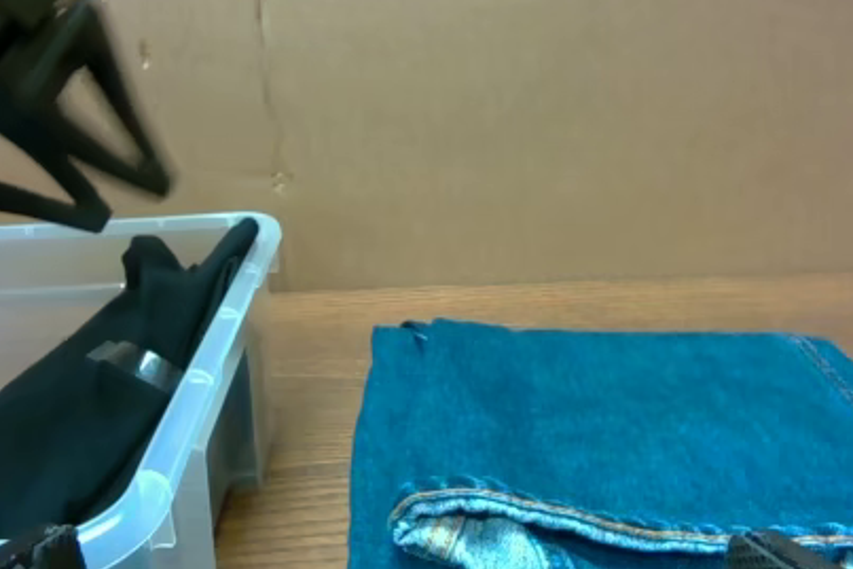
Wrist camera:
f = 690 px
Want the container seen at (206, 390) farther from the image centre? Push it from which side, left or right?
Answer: Right.
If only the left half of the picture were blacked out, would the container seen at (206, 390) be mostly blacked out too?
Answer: Yes.
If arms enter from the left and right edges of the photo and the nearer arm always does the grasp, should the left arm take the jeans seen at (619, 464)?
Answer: No.
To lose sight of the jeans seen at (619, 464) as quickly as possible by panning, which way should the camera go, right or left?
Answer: Left.
